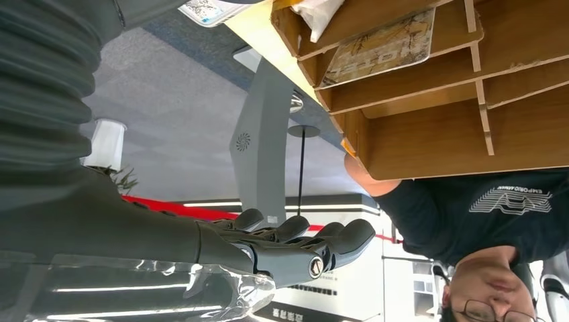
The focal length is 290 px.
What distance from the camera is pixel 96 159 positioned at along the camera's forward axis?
2.628 metres

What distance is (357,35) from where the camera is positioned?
17.4cm

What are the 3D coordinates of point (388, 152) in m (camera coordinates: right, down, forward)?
(0.099, -0.011, 0.272)

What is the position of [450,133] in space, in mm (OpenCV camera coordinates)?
(141, -26, 243)

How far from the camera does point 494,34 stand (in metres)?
0.172

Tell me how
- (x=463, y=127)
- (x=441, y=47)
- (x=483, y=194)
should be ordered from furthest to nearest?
(x=483, y=194), (x=463, y=127), (x=441, y=47)

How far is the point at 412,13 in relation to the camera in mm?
155

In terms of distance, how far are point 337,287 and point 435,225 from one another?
5.103 metres

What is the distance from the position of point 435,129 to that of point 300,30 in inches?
5.68

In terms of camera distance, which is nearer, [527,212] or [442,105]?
[442,105]

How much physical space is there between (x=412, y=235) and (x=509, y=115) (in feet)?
1.963

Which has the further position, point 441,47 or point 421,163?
point 421,163

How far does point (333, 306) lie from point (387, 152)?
18.723 feet

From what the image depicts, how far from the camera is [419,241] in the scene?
761mm

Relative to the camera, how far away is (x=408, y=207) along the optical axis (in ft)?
2.315

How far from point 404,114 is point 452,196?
588 millimetres

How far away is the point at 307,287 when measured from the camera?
222.71 inches

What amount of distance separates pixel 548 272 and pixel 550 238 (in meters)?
0.845

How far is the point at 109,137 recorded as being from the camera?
2.738m

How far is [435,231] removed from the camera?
0.746m

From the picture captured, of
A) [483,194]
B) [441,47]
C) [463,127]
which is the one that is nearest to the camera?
[441,47]

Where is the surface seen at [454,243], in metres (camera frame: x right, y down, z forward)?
(0.451, 0.210, 0.757)

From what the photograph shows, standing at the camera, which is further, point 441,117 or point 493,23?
point 441,117
